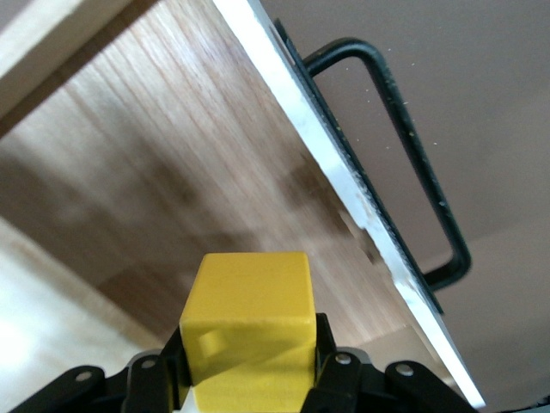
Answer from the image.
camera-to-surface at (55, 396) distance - 3.8 in
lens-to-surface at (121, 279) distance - 10.7 in
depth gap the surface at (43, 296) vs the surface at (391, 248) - 2.7 in
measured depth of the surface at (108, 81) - 7.6 in
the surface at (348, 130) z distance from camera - 12.5 in
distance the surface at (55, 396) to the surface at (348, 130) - 11.3 in
